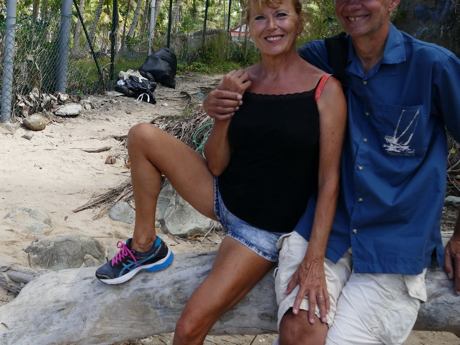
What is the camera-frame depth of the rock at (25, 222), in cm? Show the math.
Edge pixels: (6, 214), (52, 229)
Real size across the view ≈ 38.8 cm
Size in the image = √((52 − 6)² + (229 − 214)²) = 48 px
Focal length ≈ 470 px
Distance from the camera = focal length × real size / size in the image = 470 × 38.8 / 48 = 379.9 cm
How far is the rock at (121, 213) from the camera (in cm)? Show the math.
Edge pixels: (107, 212), (135, 212)
Real size across the view ≈ 24.1 cm
Size in the image = 135 − 107 = 28 px
Distance from the camera = focal length × real size / size in the image = 470 × 24.1 / 28 = 404.5 cm
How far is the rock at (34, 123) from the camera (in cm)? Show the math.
Edge pixels: (22, 121), (49, 121)
Real size across the view ≈ 37.0 cm
Size in the image = 49 − 22 = 27 px
Distance from the camera = focal length × real size / size in the image = 470 × 37.0 / 27 = 644.1 cm
